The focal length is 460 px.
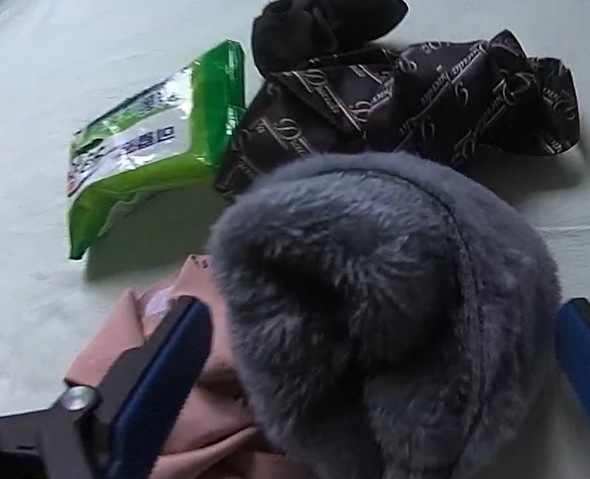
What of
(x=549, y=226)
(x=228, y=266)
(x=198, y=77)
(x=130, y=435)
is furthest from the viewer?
(x=198, y=77)

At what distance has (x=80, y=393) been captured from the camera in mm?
80

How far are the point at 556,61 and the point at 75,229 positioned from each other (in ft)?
0.686

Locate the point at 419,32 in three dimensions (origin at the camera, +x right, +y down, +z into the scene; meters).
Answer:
(0.056, -0.095, 0.187)

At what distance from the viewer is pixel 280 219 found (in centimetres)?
9.0

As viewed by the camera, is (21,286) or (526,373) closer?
(526,373)

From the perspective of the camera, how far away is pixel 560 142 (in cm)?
13.0

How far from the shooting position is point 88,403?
0.077 metres

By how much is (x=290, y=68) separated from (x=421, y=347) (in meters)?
0.135

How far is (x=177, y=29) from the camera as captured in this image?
0.265 meters

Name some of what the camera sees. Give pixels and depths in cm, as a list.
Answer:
- patterned dark scarf (416, 105): 13.2 cm
- green wipes pack (151, 149): 17.6 cm
- grey fur hat (379, 326): 8.7 cm
- black sock (328, 23): 17.7 cm

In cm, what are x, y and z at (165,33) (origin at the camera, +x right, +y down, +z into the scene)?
(-9.0, -13.1, 26.8)

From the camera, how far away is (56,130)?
272mm

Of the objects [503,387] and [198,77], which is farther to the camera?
[198,77]

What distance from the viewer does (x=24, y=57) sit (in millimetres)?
365

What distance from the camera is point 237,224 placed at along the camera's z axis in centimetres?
9.5
